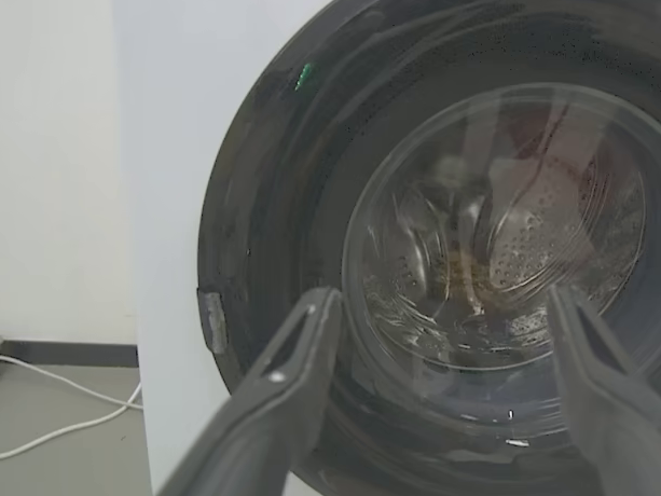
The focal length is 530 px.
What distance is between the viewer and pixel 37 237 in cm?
107.9

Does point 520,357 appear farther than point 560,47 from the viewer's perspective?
Yes

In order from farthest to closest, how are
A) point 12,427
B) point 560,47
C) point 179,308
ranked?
1. point 12,427
2. point 179,308
3. point 560,47

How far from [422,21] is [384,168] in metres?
0.107

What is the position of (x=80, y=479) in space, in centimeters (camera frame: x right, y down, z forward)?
(-37.5, 35.5, 88.8)

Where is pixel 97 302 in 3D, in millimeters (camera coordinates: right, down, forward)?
(-433, 106, 1125)

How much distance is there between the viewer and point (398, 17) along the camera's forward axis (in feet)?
1.101

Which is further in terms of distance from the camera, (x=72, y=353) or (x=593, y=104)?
(x=72, y=353)

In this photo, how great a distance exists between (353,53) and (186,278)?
0.211 meters

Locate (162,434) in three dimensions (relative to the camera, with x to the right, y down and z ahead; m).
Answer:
(-0.141, 0.160, 0.489)

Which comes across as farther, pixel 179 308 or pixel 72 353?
pixel 72 353

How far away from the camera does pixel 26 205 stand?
105.4cm

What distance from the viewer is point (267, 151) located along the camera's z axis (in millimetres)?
369

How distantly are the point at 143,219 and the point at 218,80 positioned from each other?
0.116 metres

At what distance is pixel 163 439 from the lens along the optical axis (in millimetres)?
491

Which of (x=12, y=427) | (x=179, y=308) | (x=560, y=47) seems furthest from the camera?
(x=12, y=427)

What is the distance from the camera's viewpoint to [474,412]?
47.5 cm

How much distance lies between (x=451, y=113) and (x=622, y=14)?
132 mm

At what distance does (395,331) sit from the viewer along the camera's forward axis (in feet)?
1.566

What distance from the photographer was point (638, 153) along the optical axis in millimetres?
376

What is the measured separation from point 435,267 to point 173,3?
27.9 centimetres

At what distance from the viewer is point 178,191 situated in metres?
0.413

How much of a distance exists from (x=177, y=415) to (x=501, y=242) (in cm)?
31.7
